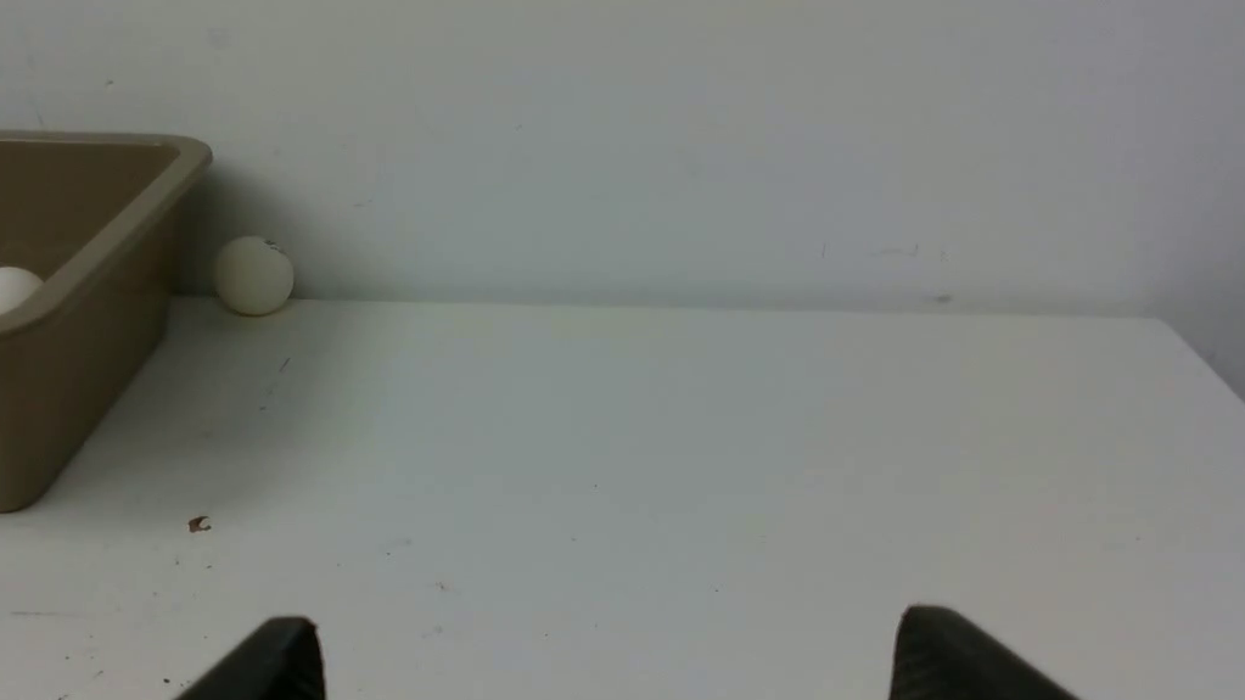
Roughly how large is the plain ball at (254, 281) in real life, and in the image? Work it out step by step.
Actual span ~ 4.1 cm
Opposite edges: (254, 236), (254, 315)
Span in pixels = 315 - 236 = 79 px
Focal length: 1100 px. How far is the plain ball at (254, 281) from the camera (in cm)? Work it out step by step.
Distance = focal length * actual span / span in pixels = 1100 * 4.1 / 79 = 57.1 cm
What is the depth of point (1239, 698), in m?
0.347
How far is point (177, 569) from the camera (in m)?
0.402
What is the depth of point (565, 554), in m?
0.409
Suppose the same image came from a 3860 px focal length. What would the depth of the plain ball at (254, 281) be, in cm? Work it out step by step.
Distance = focal length * actual span / span in pixels = 3860 * 4.1 / 79 = 200.3 cm
